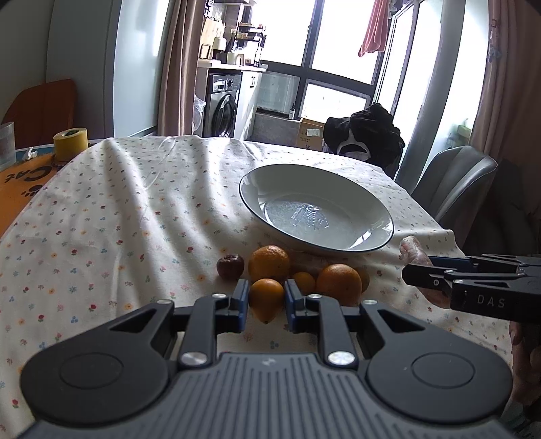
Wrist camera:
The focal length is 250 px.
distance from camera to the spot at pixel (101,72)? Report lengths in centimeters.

About 68.3 cm.

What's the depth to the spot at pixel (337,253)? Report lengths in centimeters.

It's 24.2 cm away.

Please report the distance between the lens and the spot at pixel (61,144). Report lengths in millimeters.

Estimated at 359 mm.

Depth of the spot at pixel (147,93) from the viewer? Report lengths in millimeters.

Around 957 mm.

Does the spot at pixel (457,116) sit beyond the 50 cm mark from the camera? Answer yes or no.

yes

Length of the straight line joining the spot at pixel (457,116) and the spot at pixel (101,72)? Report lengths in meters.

Just about 1.743 m.

